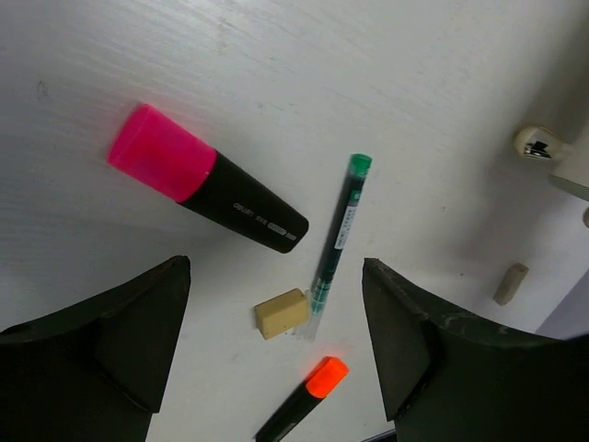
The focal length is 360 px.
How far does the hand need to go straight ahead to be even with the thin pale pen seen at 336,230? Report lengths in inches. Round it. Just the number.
2
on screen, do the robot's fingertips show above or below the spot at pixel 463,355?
Above.
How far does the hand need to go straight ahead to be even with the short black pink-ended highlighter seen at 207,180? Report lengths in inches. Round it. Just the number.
1
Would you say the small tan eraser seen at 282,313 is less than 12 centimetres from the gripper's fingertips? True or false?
True.
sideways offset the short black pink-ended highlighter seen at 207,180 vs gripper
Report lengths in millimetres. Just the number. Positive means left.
+27
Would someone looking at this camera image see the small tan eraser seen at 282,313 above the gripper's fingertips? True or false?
False.
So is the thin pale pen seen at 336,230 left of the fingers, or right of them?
right
